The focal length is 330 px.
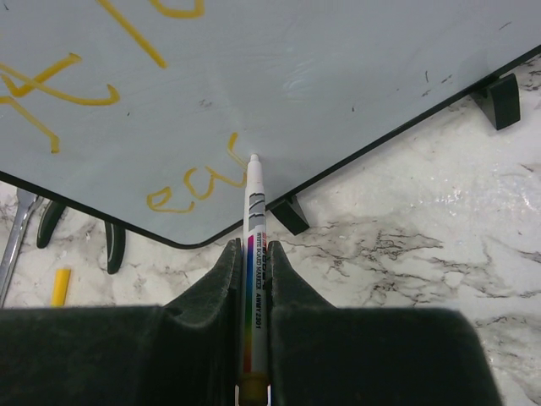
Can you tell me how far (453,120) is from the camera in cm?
20.9

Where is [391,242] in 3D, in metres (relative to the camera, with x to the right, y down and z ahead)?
(0.078, 0.024, 0.216)

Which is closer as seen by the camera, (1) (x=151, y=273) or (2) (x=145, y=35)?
(2) (x=145, y=35)

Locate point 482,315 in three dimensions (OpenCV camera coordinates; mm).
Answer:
(122, 64, 191)

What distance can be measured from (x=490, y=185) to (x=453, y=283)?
63mm

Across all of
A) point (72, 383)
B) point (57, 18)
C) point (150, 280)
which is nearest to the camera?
point (72, 383)

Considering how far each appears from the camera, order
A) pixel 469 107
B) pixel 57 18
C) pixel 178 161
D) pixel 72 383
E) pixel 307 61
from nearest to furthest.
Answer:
pixel 72 383 < pixel 57 18 < pixel 307 61 < pixel 178 161 < pixel 469 107

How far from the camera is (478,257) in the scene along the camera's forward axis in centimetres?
19.5

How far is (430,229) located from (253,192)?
12.0 centimetres

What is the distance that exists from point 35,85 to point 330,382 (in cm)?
15.5

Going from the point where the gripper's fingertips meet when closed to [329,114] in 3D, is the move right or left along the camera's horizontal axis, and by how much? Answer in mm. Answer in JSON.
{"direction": "right", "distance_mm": 36}

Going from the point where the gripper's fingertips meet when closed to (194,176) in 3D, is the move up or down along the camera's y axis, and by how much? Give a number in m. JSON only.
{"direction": "up", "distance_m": 0.037}

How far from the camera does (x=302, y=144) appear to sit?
19.3 cm

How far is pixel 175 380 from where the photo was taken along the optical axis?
0.050m

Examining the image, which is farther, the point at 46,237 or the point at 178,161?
the point at 46,237

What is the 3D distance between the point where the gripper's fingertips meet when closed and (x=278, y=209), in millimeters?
76

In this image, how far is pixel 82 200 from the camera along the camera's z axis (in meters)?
0.185

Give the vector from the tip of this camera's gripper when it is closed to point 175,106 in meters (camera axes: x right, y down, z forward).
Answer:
(-0.040, -0.066, 0.005)

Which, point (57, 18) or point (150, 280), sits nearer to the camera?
point (57, 18)

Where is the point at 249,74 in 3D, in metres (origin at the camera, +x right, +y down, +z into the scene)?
(-0.011, -0.059, 0.150)

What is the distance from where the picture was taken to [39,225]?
1.179 feet

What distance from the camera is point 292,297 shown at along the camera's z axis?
0.286 feet

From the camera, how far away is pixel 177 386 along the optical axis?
5.0cm

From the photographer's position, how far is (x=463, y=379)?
31mm

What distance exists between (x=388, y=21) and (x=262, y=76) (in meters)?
0.060

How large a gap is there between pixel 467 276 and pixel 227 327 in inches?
6.81

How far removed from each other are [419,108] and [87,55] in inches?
6.66
